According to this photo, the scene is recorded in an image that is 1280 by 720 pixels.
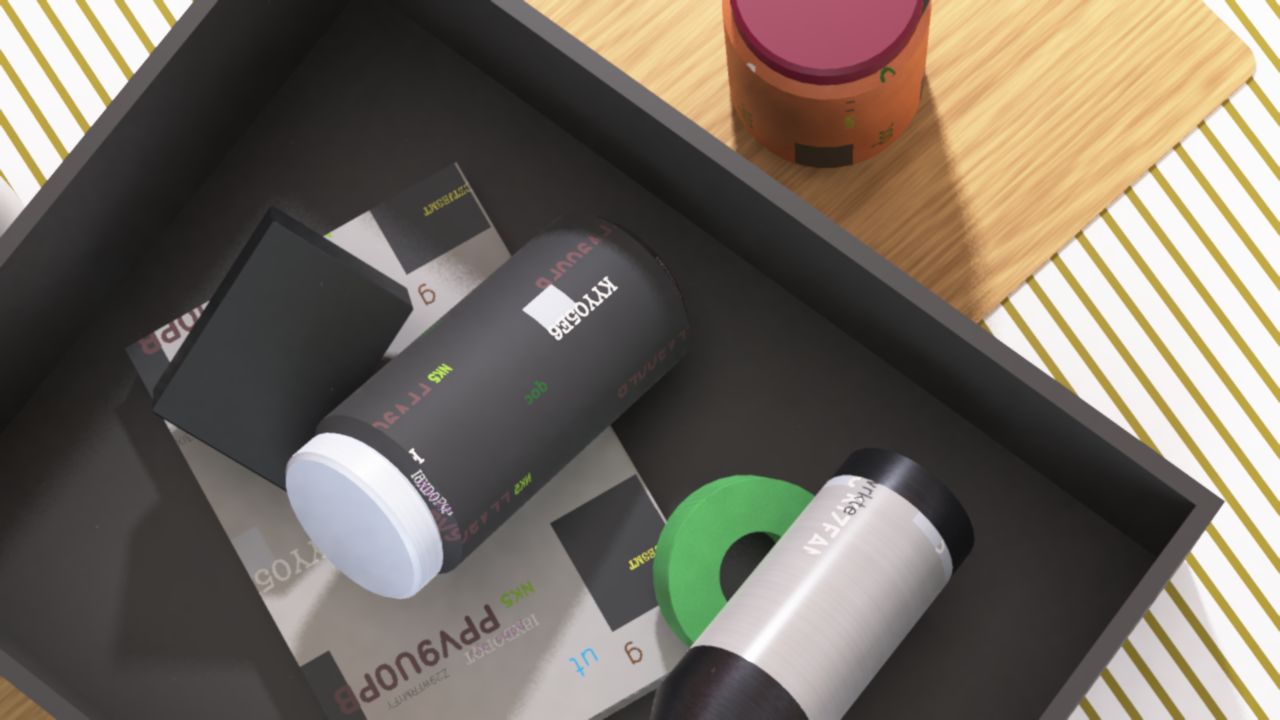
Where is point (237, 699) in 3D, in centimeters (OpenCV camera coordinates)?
(-15.3, 12.9, 121.1)

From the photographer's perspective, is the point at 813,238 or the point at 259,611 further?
the point at 259,611

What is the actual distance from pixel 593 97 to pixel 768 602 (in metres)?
0.201

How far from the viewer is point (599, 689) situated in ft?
3.880

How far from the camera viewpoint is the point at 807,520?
1130 millimetres

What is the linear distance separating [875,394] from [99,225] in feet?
0.985

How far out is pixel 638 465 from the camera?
4.011 feet

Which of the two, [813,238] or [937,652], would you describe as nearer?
[813,238]

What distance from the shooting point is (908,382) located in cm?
122.4

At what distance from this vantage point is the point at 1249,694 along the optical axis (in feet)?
3.922

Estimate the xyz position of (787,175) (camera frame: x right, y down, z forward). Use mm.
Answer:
(58, -72, 1248)

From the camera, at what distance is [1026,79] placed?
125.1 cm

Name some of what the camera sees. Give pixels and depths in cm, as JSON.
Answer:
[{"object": "box", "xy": [280, 346], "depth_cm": 116.1}]

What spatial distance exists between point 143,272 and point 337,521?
17.3 centimetres

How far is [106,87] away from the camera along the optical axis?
1.273 m

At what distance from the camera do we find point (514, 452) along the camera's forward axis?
1.131 meters

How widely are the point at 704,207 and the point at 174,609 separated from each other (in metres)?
0.254
